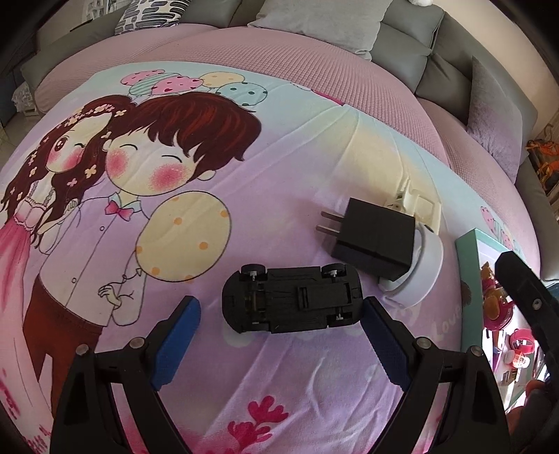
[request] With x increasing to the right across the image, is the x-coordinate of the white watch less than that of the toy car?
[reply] no
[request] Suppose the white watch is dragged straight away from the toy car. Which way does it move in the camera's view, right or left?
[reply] right
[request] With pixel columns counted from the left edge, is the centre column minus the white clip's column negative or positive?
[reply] negative
